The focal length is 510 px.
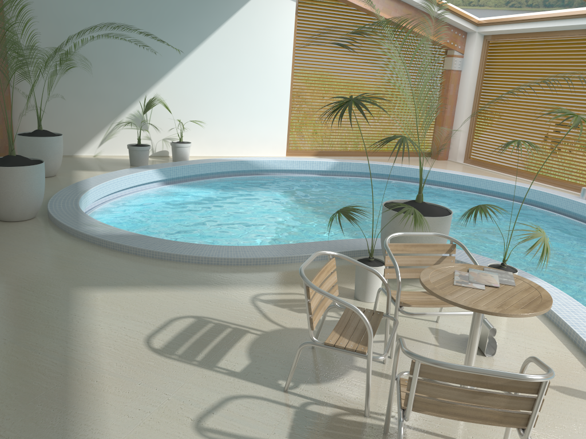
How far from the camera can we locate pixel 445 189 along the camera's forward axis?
414 inches

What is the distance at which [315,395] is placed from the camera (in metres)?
2.95

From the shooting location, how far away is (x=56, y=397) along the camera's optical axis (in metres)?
2.77

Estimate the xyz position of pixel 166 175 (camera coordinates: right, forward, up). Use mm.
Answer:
(-2232, 8975, 774)

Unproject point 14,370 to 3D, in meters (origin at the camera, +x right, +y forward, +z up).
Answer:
(-1.64, 2.98, -0.89)

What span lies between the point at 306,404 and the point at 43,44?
28.7 ft

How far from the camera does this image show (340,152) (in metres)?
12.2

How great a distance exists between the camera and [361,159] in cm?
1205

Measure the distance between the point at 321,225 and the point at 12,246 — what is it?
3936 mm

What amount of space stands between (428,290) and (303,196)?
6292 mm

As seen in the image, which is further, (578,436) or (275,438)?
(578,436)

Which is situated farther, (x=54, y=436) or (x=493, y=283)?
(x=493, y=283)

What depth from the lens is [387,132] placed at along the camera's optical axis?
18.1 metres

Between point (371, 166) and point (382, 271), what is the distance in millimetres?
7072

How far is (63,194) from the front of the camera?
21.8ft

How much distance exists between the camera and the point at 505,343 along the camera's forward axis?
3.72 meters

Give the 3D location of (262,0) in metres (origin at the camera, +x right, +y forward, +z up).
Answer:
(-0.62, 10.32, 4.46)

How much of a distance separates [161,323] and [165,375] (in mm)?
664

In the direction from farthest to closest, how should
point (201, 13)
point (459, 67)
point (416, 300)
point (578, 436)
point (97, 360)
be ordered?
point (459, 67) > point (201, 13) > point (416, 300) > point (97, 360) > point (578, 436)

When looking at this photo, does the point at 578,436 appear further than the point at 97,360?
No

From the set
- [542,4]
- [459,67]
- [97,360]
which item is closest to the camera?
[97,360]

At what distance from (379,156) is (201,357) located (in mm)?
10056

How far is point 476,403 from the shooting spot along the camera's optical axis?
2.11 m
